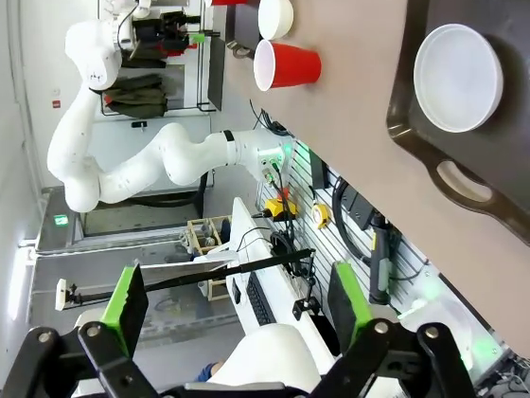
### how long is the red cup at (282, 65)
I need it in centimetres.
Around 13.1 cm.

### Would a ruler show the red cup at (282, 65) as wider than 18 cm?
No.

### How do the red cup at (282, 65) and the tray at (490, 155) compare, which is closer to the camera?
The tray.

